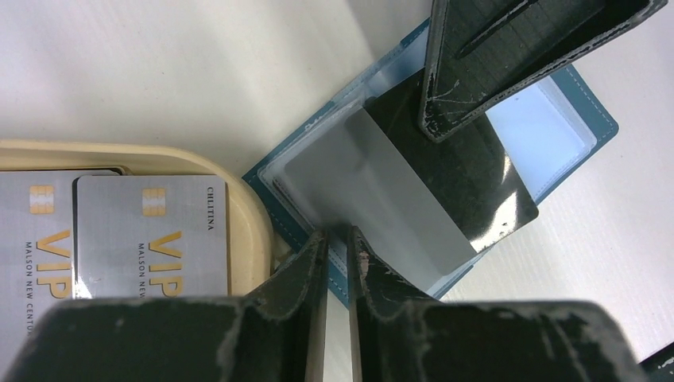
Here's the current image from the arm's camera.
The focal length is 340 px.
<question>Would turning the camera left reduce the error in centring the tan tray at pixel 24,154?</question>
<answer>yes</answer>
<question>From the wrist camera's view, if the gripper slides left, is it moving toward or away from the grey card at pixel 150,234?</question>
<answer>toward</answer>
